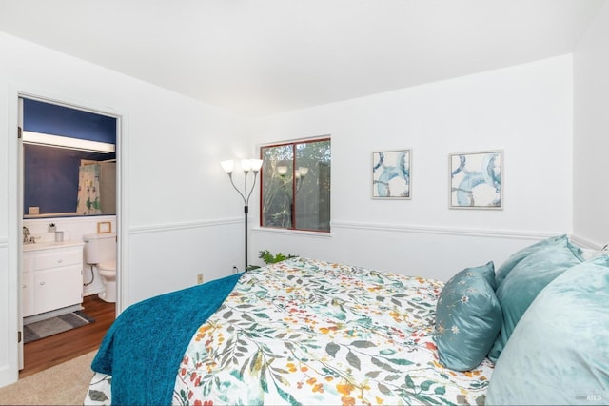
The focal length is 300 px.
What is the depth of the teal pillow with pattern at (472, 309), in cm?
108.5
